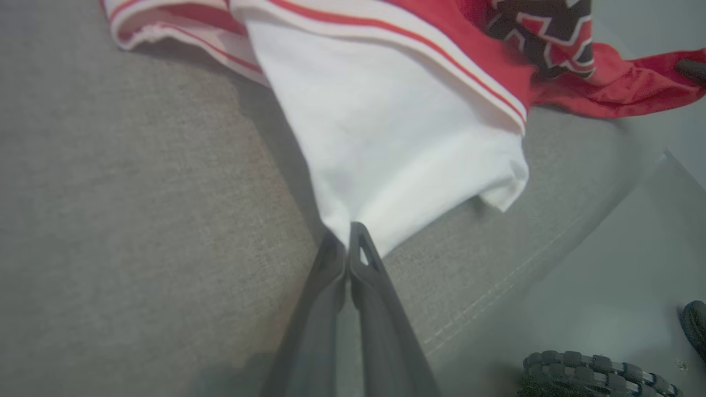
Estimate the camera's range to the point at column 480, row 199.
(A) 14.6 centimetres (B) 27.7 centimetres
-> A
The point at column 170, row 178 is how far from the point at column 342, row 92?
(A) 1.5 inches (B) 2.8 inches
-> B
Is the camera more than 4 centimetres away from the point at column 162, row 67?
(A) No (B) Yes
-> B
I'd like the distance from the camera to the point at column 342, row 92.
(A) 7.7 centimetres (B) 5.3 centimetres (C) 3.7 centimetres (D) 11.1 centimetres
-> D
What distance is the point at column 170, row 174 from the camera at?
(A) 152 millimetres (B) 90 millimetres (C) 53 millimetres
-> B
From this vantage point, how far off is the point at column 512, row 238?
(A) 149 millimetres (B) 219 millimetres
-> A
